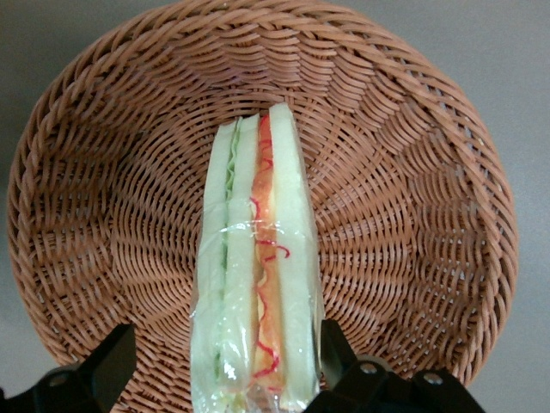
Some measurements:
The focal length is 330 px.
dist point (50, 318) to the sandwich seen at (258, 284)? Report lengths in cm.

~17.0 centimetres

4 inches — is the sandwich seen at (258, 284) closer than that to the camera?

no

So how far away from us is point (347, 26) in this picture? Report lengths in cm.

Somewhere near 15.4 centimetres.

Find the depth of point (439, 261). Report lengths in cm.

Looks like 20.7 centimetres.

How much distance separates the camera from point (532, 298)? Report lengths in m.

It's about 0.240 metres away.

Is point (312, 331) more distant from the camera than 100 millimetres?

yes

